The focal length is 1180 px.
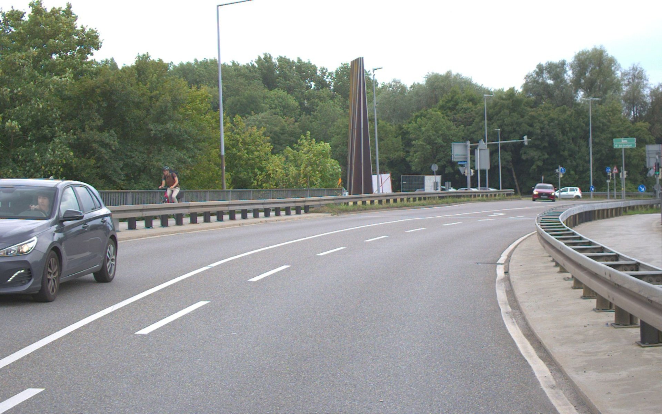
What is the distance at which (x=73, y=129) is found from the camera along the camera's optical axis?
1758 inches

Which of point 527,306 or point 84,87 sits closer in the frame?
point 527,306

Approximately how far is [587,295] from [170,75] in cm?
3983

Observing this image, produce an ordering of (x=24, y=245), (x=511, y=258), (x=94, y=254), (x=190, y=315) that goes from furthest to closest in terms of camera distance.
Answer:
(x=511, y=258) > (x=94, y=254) > (x=24, y=245) > (x=190, y=315)

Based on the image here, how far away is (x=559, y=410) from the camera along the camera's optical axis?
7.90m

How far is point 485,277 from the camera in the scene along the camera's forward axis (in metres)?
18.3

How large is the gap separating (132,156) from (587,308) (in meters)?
34.9

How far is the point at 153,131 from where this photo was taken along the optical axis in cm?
4873

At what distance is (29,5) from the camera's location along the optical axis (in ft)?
162

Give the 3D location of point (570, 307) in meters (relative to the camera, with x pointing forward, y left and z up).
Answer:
(13.25, -2.71, -1.17)

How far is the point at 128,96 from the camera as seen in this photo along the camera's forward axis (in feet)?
151

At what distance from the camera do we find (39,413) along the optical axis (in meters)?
7.48

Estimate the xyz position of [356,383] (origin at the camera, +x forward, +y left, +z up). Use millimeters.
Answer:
(8850, -208, -1345)

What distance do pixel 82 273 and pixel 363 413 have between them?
26.5ft

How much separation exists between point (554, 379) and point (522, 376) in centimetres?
30

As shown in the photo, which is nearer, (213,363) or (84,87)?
(213,363)

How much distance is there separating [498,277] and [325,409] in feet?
35.3

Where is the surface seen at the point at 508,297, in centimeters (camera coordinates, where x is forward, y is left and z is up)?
(1515, -230, -121)

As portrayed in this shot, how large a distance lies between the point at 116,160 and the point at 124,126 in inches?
54.5

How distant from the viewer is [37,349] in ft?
33.1

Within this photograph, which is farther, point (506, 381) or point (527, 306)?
point (527, 306)

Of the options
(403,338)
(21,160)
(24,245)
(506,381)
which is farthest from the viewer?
(21,160)

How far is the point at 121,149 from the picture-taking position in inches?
1815
